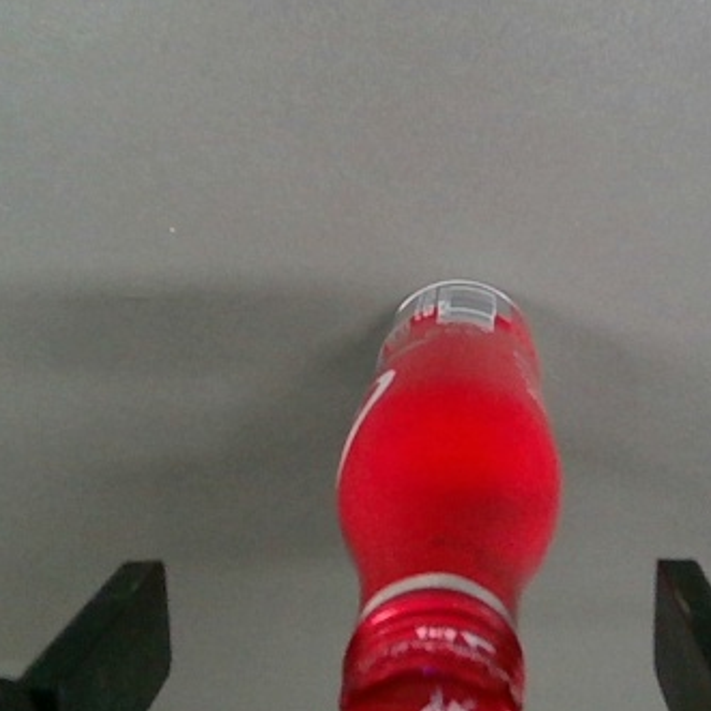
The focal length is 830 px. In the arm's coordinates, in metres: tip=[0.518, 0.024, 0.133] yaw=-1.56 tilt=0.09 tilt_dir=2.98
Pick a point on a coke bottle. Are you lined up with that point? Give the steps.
Coke bottle: at (445, 505)
Going straight down, the gripper lands at: (402, 575)
Gap right in the image ≈ 0.008 m
Gap up in the image ≈ 0.015 m
Image right, in the arm's axes = (cos(yaw), sin(yaw)) = (cos(-1.56), sin(-1.56)) = (0.011, -1.000)
Image up, in the arm's axes = (-sin(yaw), cos(yaw)) = (1.000, 0.011)
Move = gap right × image right + gap up × image up = 0.008 × (0.011, -1.000) + 0.015 × (1.000, 0.011) = (0.015, -0.008) m
Goal = tip + move = (0.518, 0.024) + (0.015, -0.008) = (0.533, 0.016) m
Distance to move = √(0.015² + (-0.008)²) = 0.017 m
Lined up (within 0.02 m)? 0.017 < 0.02, so yes
